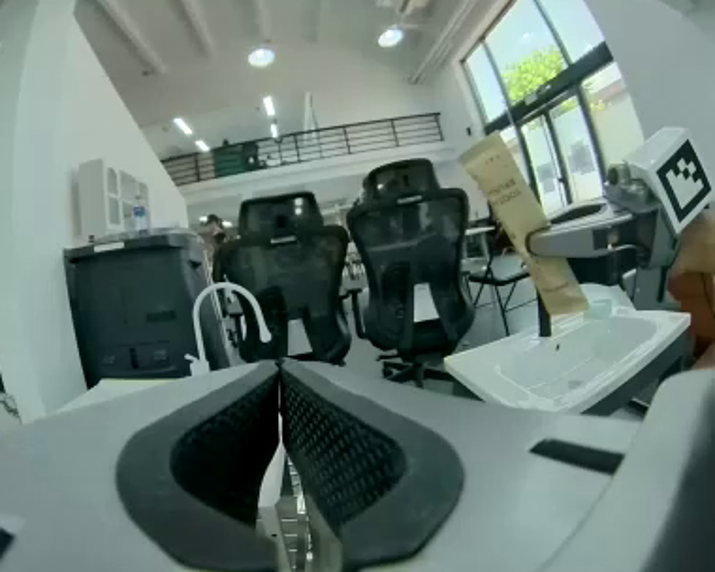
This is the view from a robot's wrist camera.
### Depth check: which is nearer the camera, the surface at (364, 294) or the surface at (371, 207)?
the surface at (371, 207)

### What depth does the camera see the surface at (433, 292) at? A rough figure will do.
126 cm

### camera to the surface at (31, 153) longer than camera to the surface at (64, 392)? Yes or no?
no

